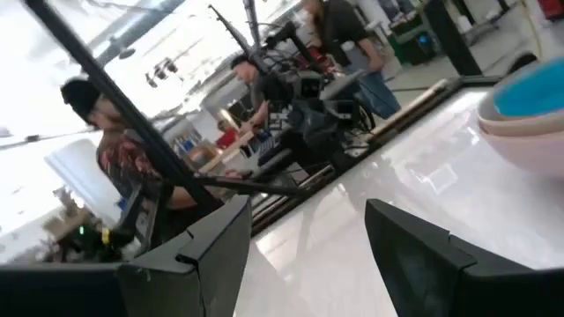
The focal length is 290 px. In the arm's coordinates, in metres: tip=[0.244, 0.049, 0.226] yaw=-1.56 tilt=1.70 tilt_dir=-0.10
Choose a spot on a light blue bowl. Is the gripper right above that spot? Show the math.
Light blue bowl: pixel (531, 96)
Where the gripper would land: below the picture
Gap right in the picture ~ 0.268 m
Gap up in the picture ~ 0.257 m
Picture right, in the arm's axes = (cos(yaw), sin(yaw)) = (cos(-1.56), sin(-1.56)) = (0.011, -1.000)
Picture up, in the arm's axes = (-sin(yaw), cos(yaw)) = (1.000, 0.011)
Move = gap right * picture right + gap up * picture up = 0.268 * (0.011, -1.000) + 0.257 * (1.000, 0.011) = (0.260, -0.265) m
Goal = tip + move = (0.244, 0.049) + (0.260, -0.265) = (0.504, -0.216) m
Length of the move = sqrt(0.260**2 + (-0.265)**2) = 0.371 m
Lined up (within 0.02 m)? 0.371 >= 0.02, so no
